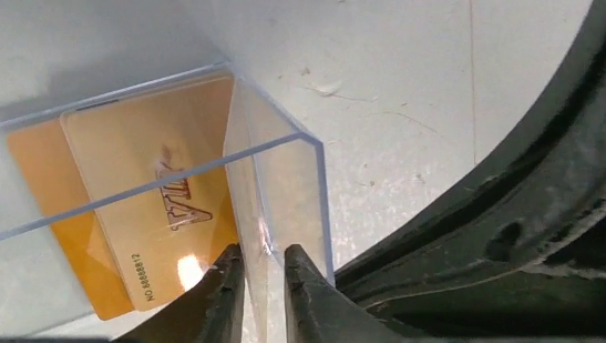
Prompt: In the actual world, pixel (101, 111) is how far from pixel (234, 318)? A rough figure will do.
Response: The distance of pixel (101, 111) from pixel (234, 318) is about 8 centimeters.

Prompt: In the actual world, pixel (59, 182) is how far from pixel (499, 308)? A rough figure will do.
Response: The distance of pixel (59, 182) from pixel (499, 308) is about 13 centimeters.

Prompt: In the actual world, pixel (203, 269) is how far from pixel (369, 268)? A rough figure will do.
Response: The distance of pixel (203, 269) from pixel (369, 268) is about 7 centimeters.

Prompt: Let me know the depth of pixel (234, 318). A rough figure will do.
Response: Pixel (234, 318) has a depth from the camera of 11 centimeters.

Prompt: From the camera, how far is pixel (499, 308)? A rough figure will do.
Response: Pixel (499, 308) sits 11 centimeters from the camera.

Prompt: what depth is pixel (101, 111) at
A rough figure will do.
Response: Pixel (101, 111) lies at roughly 15 centimeters from the camera.

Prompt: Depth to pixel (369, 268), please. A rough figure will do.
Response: The range from the camera to pixel (369, 268) is 14 centimeters.

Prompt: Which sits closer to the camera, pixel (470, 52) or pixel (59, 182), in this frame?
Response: For pixel (470, 52) versus pixel (59, 182), closer to the camera is pixel (59, 182).

